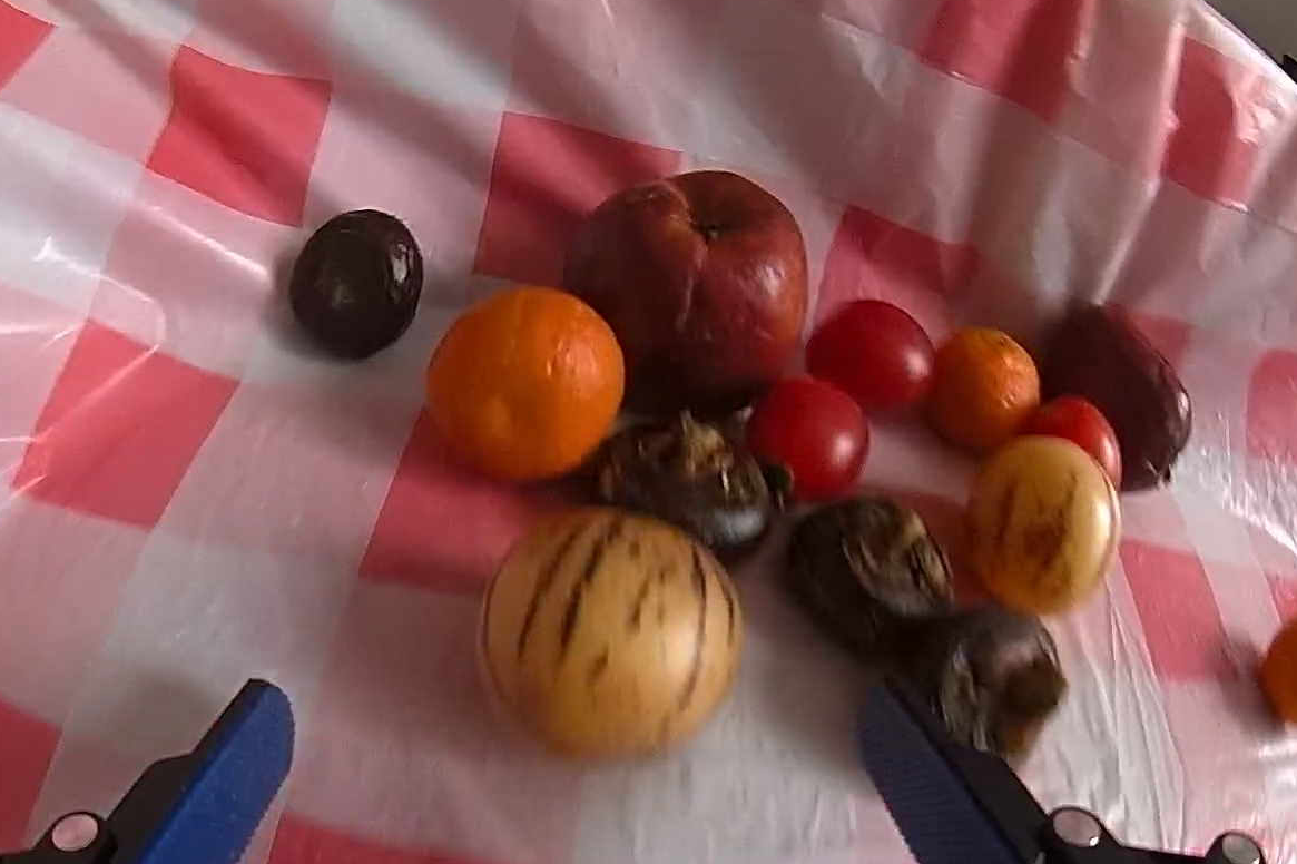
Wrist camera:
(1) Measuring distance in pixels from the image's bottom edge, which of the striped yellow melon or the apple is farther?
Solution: the apple
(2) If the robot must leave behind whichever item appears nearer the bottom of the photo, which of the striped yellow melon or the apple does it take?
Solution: the apple
